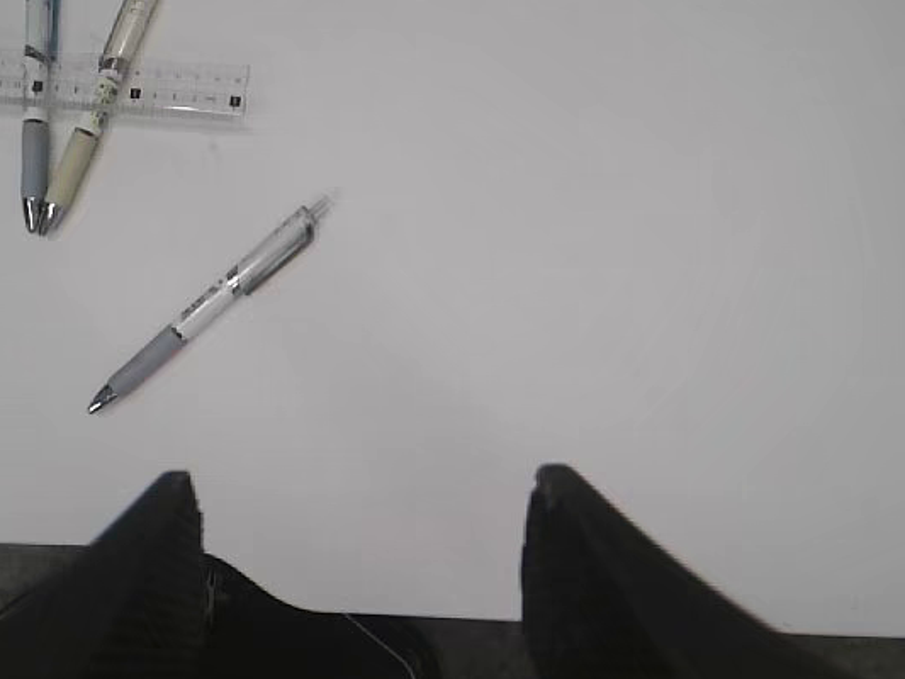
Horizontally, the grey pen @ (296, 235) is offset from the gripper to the left.
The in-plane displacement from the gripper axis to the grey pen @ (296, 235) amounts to 2.3 centimetres to the left and 5.3 centimetres down.
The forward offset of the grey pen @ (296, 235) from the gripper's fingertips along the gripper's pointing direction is 27.2 centimetres.
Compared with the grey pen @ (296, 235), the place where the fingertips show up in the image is lower.
